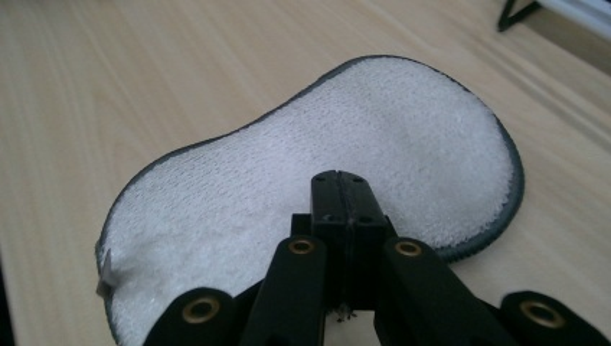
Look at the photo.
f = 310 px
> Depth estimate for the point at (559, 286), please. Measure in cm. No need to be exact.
11cm
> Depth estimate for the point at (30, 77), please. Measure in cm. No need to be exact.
20cm
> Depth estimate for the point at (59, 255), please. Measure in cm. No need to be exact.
14cm
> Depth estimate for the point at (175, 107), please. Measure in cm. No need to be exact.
17cm
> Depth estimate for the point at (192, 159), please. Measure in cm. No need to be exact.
13cm
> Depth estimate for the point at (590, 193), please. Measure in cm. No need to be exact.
12cm
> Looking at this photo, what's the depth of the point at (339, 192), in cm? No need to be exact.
9cm
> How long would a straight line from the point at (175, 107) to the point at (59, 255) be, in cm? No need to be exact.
9cm
